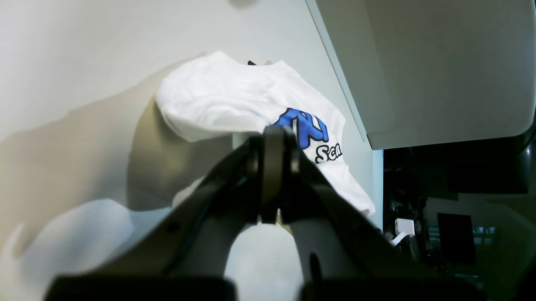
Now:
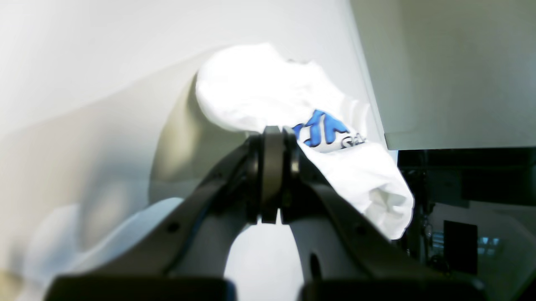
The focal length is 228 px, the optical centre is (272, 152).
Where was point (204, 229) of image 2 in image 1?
on the gripper
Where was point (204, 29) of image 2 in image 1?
[160, 52]
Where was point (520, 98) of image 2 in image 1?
[489, 90]
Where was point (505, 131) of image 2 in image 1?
[480, 123]
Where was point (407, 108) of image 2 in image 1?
[384, 108]
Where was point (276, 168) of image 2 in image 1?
moved
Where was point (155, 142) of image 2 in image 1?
[111, 167]
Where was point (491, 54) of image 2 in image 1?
[456, 51]
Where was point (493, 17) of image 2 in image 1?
[454, 16]
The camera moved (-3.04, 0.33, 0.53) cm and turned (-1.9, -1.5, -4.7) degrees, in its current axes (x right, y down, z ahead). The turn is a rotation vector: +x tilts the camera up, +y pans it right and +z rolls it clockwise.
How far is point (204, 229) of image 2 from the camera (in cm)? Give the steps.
In image 1: it moves with the camera, so can't triangulate
Depth by eye ≈ 6.8 cm
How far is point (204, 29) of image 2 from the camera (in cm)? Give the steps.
In image 1: (160, 52)
Lens distortion: small
Corrected for the turn = (160, 52) rotated by (1.9, 1.5, 4.7) degrees = (174, 35)
Shift in x = 174 − 204 = -30 px
Pixels from centre = 174 − 272 = -98 px
Depth = (focal length × move right − pixels from centre × move ahead) ÷ shift = (228 × (-3.04) − (-98) × 0.53) ÷ (-30) = (-693.12 − (-51.94)) ÷ (-30) = -641.18 ÷ (-30) = 21.4 cm
